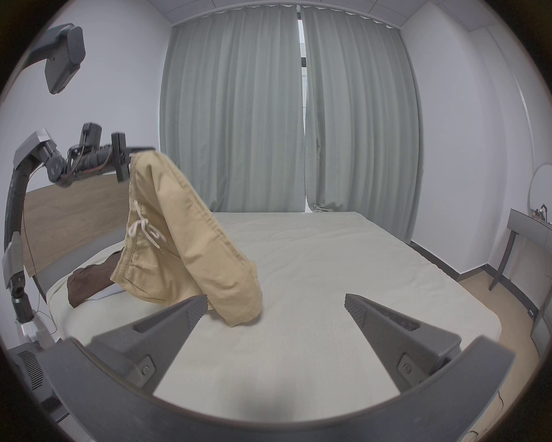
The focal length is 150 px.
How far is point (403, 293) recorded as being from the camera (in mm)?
385

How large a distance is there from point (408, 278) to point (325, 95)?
4.912ft

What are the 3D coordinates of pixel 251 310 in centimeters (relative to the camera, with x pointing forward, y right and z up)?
(32.9, -5.8, -21.8)

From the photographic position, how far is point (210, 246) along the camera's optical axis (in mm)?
297

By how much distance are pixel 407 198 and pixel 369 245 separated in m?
1.145

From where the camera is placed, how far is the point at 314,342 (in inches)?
11.22

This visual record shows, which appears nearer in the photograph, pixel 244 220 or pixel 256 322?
pixel 256 322

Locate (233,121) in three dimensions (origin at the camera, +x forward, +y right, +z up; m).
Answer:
(1.201, -0.396, 0.928)

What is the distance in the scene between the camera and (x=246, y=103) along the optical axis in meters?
1.157

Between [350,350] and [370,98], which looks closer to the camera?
[350,350]

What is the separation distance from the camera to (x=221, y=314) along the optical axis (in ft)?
1.033

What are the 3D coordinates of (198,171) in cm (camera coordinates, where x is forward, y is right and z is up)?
(137.1, -78.0, 50.4)

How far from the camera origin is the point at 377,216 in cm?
139.2

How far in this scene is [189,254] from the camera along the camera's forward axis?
27.4cm

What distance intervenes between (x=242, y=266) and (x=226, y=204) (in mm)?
1260

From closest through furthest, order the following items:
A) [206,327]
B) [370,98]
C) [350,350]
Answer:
[350,350] < [206,327] < [370,98]

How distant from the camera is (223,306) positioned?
30.7 cm

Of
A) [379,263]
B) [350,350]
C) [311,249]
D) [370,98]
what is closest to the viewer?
[350,350]

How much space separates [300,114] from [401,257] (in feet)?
4.452

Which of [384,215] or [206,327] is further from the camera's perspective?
[384,215]

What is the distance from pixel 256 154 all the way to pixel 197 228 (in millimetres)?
1201

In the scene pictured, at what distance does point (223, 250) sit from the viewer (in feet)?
1.025

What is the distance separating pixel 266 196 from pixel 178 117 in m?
1.258
